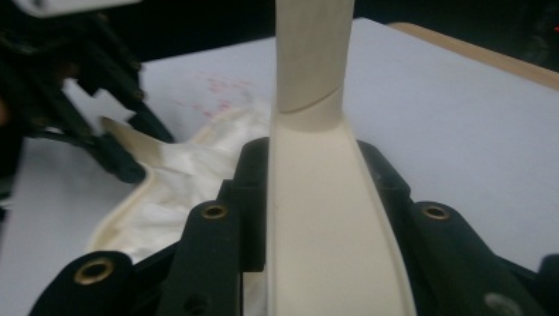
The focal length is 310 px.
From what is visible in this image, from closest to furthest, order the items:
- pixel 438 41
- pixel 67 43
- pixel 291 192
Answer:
pixel 291 192 → pixel 67 43 → pixel 438 41

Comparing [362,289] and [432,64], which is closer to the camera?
[362,289]

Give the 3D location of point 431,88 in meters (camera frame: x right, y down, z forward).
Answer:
(0.163, -0.075, 0.327)

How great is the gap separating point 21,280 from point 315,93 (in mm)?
196

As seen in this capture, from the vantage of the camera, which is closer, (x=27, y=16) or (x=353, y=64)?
(x=27, y=16)

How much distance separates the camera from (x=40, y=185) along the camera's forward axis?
233 mm

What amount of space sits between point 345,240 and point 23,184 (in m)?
0.27

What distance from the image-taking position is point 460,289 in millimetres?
50

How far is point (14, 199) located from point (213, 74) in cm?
22.8

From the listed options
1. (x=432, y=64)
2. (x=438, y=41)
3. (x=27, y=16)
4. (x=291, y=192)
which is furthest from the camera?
(x=438, y=41)

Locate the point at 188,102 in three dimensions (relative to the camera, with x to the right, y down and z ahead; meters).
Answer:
(-0.095, -0.058, 0.321)

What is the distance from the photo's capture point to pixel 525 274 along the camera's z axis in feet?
0.21

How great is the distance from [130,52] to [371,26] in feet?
1.30

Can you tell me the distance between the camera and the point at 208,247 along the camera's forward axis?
0.199 ft

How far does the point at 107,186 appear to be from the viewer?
22.8 centimetres

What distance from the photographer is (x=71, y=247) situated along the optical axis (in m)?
0.19

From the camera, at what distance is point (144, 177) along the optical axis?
19.9cm

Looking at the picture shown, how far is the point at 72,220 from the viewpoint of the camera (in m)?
0.20

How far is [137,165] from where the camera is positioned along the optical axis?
19.9 centimetres

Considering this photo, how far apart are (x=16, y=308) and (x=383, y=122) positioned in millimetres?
284

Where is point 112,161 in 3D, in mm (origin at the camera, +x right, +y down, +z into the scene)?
(-105, 2, 193)

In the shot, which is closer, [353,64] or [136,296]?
[136,296]

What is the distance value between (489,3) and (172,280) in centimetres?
161.4
